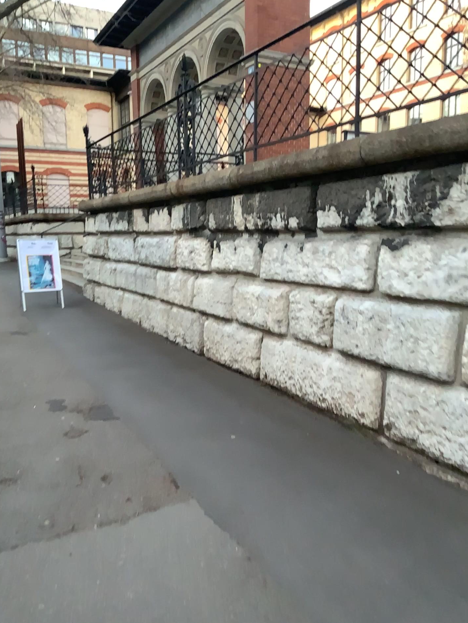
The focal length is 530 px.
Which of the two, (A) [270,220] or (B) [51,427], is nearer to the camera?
(B) [51,427]

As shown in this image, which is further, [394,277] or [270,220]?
[270,220]

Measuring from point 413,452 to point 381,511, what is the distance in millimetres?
645

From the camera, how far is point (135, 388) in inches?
181

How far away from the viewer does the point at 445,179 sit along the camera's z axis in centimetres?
300

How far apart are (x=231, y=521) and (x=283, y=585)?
0.52 metres

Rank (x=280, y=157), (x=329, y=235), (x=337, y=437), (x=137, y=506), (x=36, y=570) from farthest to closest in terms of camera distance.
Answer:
(x=280, y=157) → (x=329, y=235) → (x=337, y=437) → (x=137, y=506) → (x=36, y=570)

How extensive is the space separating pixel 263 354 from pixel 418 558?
2472 millimetres

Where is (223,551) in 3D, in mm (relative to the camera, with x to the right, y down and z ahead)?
(-46, 1084, 2386)

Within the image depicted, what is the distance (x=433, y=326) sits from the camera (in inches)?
121

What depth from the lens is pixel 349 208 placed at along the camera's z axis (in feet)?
12.1

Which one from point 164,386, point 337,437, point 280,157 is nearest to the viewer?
point 337,437

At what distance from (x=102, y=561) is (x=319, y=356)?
2212 millimetres

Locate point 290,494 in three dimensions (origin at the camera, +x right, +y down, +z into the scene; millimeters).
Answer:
(308, 1000, 2880)

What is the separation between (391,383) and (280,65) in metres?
2.85

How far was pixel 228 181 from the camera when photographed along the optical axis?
495 cm

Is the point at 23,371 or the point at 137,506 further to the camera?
the point at 23,371

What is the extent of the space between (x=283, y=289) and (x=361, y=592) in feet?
8.68

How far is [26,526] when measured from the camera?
2.59m

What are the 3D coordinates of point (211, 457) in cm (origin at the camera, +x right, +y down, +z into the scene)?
(-14, 93, 334)

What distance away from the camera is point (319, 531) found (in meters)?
2.54

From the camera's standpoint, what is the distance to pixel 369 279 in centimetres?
355

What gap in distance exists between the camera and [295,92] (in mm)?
4269
